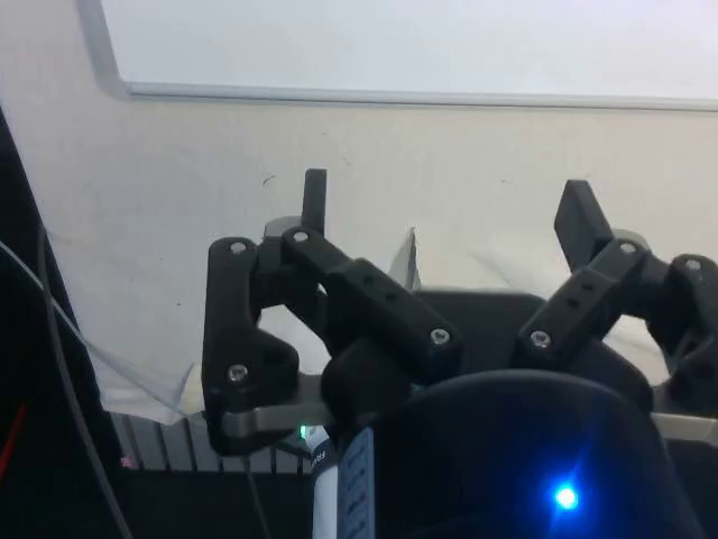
The camera sees the surface at 601,173 at a depth of 639 mm.
The surface at 213,477 lies at a distance from the surface at 601,173 of about 750 mm.
The z-distance from the camera to the surface at 42,495 is 1123 mm.
The surface at 66,79 is at a depth of 572 mm.
Depth-wise, of the surface at 213,477 and the surface at 387,137, the nearer is the surface at 387,137.
The distance between the camera and the surface at 263,67 comes out to 560 mm.
From the lens, the surface at 153,409 is about 925 mm away.
